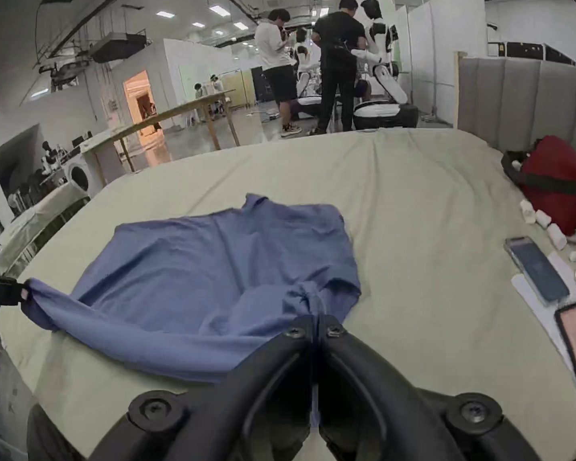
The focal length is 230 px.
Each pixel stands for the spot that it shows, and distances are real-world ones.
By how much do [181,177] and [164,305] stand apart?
0.646 m

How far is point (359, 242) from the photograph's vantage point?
1.171 feet

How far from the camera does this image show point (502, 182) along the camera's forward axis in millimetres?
392

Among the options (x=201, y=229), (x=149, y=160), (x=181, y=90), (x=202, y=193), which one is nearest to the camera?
(x=201, y=229)

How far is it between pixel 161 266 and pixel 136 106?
8407mm

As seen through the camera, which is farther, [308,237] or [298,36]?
[298,36]

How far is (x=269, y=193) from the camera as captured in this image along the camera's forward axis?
55.2 centimetres

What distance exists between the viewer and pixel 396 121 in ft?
6.349

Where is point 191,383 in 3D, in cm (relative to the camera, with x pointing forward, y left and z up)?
(20.3, 11.0, -16.6)

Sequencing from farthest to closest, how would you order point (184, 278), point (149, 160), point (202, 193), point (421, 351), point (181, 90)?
1. point (181, 90)
2. point (149, 160)
3. point (202, 193)
4. point (184, 278)
5. point (421, 351)

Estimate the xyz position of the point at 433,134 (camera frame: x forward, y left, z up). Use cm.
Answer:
(73.1, -57.3, 38.6)

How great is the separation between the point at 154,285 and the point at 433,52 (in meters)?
3.564

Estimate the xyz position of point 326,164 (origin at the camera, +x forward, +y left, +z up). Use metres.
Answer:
(0.635, -0.111, 0.191)

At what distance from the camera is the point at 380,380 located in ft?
0.195

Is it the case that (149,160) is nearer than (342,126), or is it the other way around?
(342,126)

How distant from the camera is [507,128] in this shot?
442 mm

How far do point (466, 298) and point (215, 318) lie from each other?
33.4cm

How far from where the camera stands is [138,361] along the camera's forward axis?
0.650 feet

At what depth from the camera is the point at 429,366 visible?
0.184 m

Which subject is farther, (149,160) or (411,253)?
(149,160)

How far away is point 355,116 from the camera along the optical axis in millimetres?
2151

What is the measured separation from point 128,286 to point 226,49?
8.190 metres

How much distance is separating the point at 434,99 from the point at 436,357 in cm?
340.2
